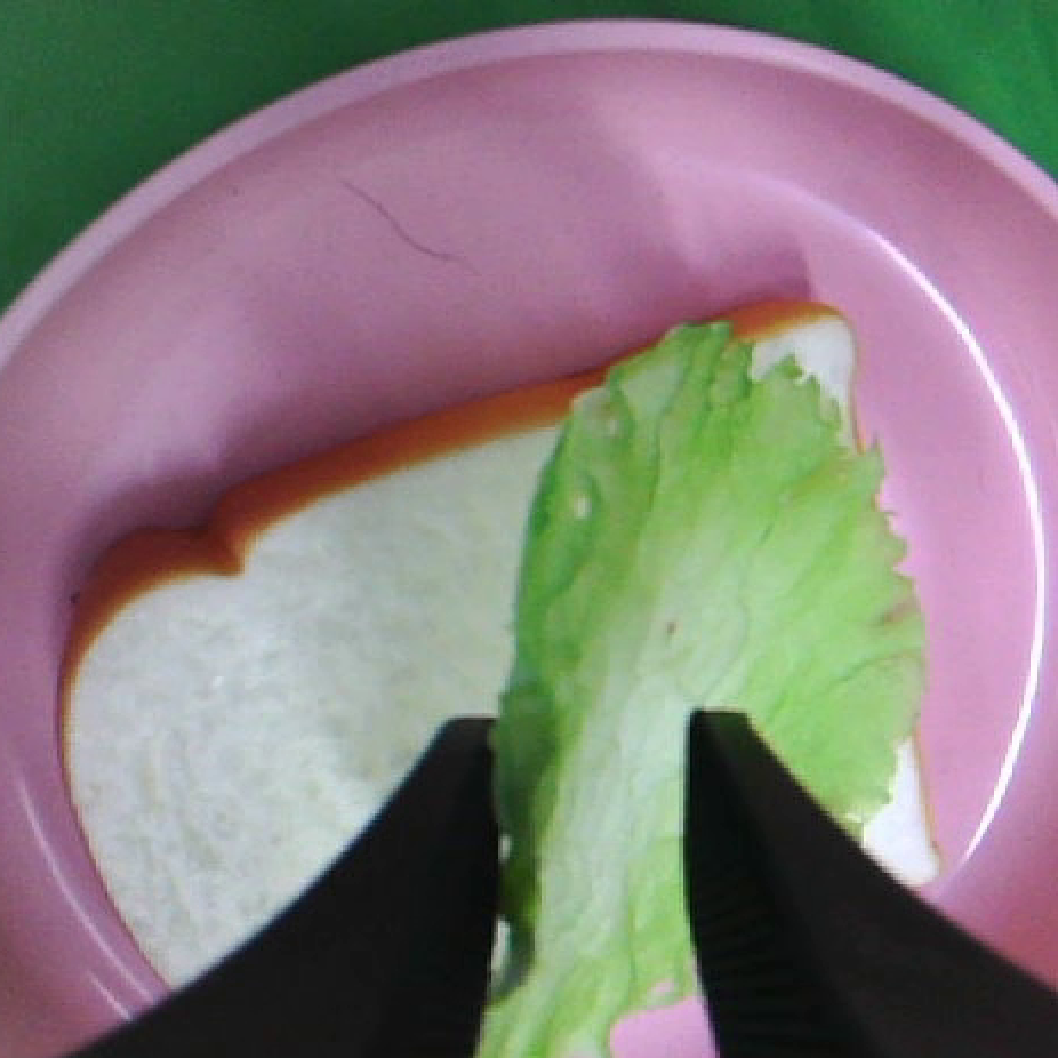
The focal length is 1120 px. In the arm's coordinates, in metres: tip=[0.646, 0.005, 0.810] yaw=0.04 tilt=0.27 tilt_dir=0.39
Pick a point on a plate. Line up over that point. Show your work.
Plate: at (462, 218)
Going straight down, the gripper lands at: (498, 628)
Error right in the picture ≈ -0.003 m
Error up in the picture ≈ 0.058 m
Picture right, in the arm's axes = (cos(yaw), sin(yaw)) = (cos(0.04), sin(0.04)) = (0.999, 0.040)
Picture up, in the arm's axes = (-sin(yaw), cos(yaw)) = (-0.040, 0.999)
Move = error right * picture right + error up * picture up = -0.003 * (0.999, 0.040) + 0.058 * (-0.040, 0.999) = (-0.005, 0.058) m
Target = tip + move = (0.646, 0.005) + (-0.005, 0.058) = (0.641, 0.063) m
Distance to move = sqrt((-0.005)^2 + 0.058^2) = 0.058 m
Lined up already (within 0.02 m)? 0.058 >= 0.02, so no
